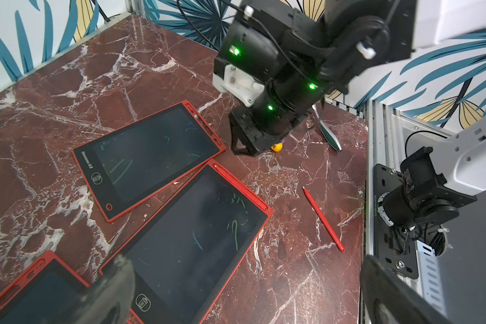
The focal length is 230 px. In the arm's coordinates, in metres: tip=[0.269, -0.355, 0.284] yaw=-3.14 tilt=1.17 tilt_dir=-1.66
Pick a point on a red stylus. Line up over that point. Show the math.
Red stylus: pixel (313, 203)
Where the gripper would land: (204, 313)
Error right in the image ~ 0.182 m
Error up in the image ~ 0.155 m
Image right, in the arm's axes = (cos(yaw), sin(yaw)) = (cos(-3.14), sin(-3.14)) = (-1.000, -0.002)
Image up, in the arm's axes = (-sin(yaw), cos(yaw)) = (0.002, -1.000)
Move = error right * image right + error up * image up = 0.182 * (-1.000, -0.002) + 0.155 * (0.002, -1.000) = (-0.182, -0.155) m
Goal = tip + move = (0.269, -0.355) + (-0.182, -0.155) = (0.087, -0.510) m
Distance to move = sqrt((-0.182)**2 + (-0.155)**2) = 0.239 m
Lined up before the move (within 0.02 m)? 0.239 >= 0.02, so no
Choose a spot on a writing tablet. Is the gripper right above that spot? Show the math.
Writing tablet: pixel (187, 250)
Where the gripper would land: (204, 313)
Error right in the image ~ -0.033 m
Error up in the image ~ 0.069 m
Image right, in the arm's axes = (cos(yaw), sin(yaw)) = (cos(-3.14), sin(-3.14)) = (-1.000, -0.002)
Image up, in the arm's axes = (-sin(yaw), cos(yaw)) = (0.002, -1.000)
Move = error right * image right + error up * image up = -0.033 * (-1.000, -0.002) + 0.069 * (0.002, -1.000) = (0.033, -0.069) m
Goal = tip + move = (0.269, -0.355) + (0.033, -0.069) = (0.302, -0.424) m
Distance to move = sqrt(0.033**2 + (-0.069)**2) = 0.076 m
Lined up (within 0.02 m)? 0.076 >= 0.02, so no
